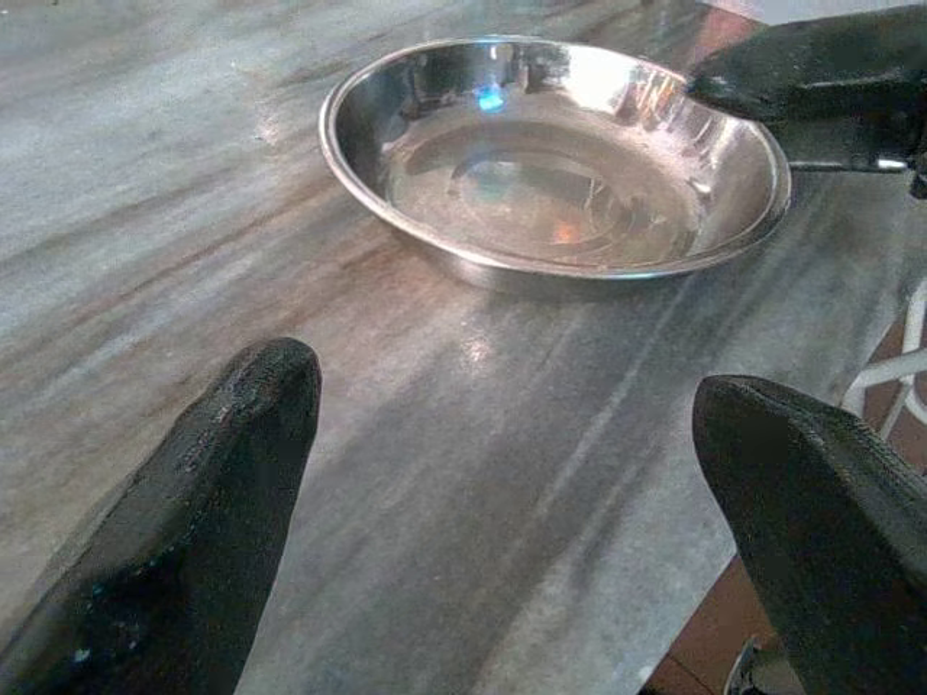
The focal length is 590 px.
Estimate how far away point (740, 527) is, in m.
0.088
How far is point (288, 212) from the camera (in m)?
0.189
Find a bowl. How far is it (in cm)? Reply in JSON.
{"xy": [558, 158], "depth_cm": 22.4}
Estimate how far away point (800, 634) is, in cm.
7.3
